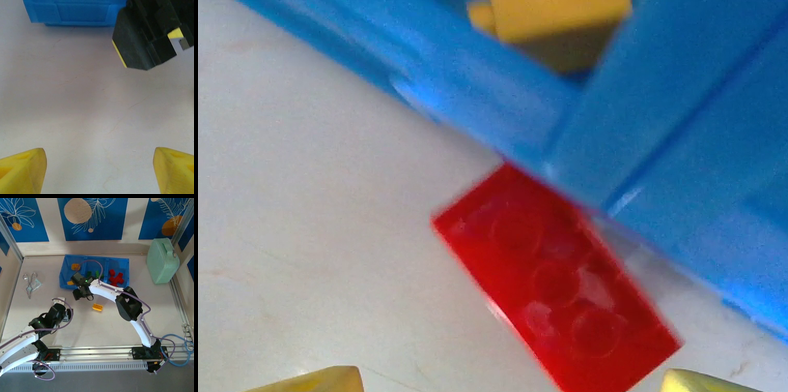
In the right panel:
Prompt: From where the fingers are now, what move reaches the blue tray at column 674, row 139? Give all three directions. A rough figure will do.
Response: Right by 0.02 m, up by 0.06 m, back by 0.01 m.

